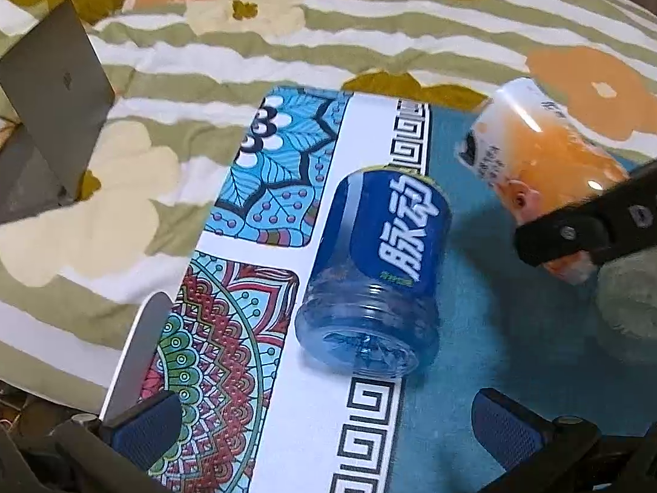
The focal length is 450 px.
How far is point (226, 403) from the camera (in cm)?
21.8
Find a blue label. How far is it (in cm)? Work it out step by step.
Location: (387, 221)
Endpoints: (328, 217), (444, 243)
Apparent span = √((444 - 328)² + (243 - 217)²) = 119 px
Physical span ≈ 5.6 cm
Depth = focal length · physical span / apparent span = 450 · 5.6 / 119 = 21.2 cm
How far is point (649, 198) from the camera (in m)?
0.107
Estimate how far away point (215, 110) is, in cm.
60.6
